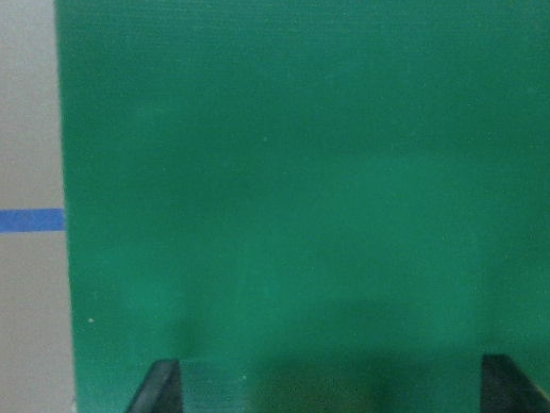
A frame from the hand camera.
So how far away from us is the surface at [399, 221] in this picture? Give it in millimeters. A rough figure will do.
146 mm
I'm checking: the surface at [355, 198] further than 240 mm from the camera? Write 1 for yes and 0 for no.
0
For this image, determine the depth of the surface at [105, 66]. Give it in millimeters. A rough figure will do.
138 mm
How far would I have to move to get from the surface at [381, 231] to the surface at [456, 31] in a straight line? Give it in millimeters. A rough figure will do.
61 mm
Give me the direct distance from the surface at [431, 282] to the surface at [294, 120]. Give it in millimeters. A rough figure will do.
64 mm
